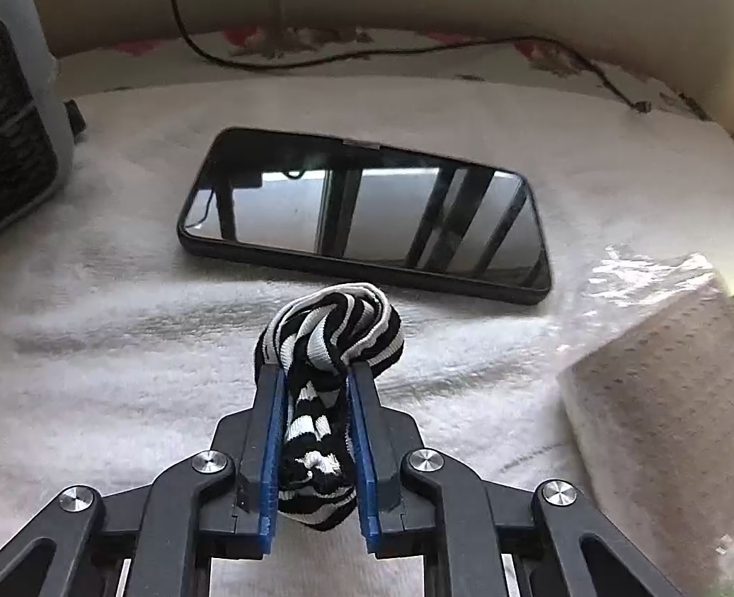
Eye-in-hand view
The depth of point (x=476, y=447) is 14.8 cm.
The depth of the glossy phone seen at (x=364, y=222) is 18.0 cm.
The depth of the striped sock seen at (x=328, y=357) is 11.1 cm.
